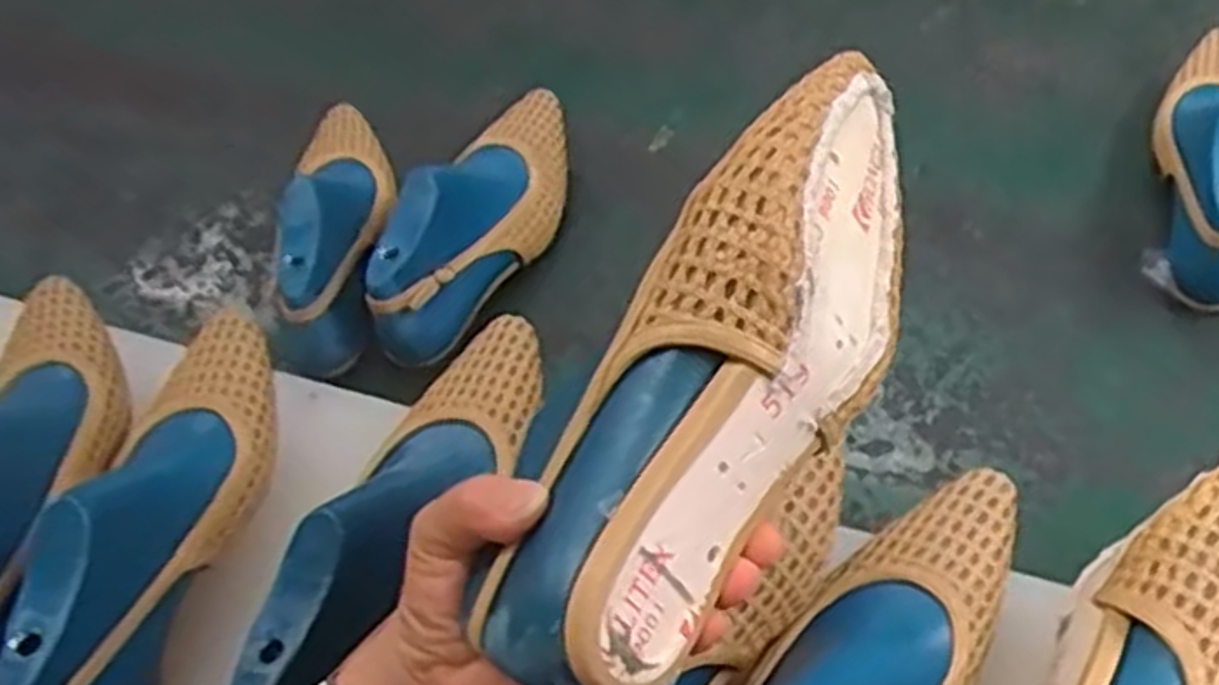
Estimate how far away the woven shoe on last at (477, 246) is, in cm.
75.8
